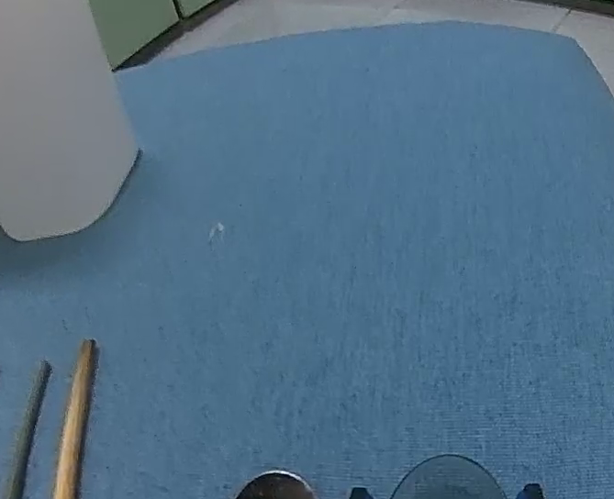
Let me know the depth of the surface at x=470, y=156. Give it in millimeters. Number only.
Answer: 210
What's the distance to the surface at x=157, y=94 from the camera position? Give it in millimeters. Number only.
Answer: 313
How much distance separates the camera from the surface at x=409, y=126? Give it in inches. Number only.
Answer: 9.2
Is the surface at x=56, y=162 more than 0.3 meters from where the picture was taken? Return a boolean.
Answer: false
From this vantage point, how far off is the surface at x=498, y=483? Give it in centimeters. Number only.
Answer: 12.1
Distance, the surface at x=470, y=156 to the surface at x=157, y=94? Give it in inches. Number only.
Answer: 7.5
